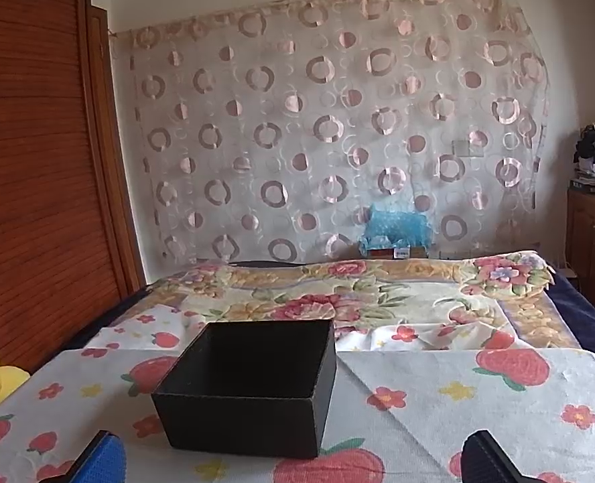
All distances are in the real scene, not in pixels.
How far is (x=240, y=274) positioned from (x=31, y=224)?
31.08 inches

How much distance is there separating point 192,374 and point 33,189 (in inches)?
39.09

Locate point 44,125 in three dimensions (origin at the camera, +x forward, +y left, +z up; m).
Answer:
(1.072, 0.765, 0.395)

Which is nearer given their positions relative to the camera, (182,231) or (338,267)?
(338,267)

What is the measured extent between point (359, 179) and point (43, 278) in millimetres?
1596

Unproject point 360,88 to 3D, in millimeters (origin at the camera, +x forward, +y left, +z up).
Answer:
(2033, -322, 804)

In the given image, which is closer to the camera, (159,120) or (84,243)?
(84,243)

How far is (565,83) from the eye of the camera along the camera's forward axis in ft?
5.828

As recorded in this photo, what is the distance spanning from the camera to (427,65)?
1.930 meters

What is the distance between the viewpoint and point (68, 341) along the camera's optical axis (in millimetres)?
1070

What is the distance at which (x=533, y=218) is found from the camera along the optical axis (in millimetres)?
1972

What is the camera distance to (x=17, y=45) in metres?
0.924

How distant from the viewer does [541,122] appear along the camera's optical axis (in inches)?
72.70

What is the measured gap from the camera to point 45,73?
1061 mm

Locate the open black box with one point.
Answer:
[252,396]

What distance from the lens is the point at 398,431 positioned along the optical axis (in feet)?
0.965

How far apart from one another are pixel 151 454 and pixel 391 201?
201.2cm

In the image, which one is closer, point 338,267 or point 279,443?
point 279,443
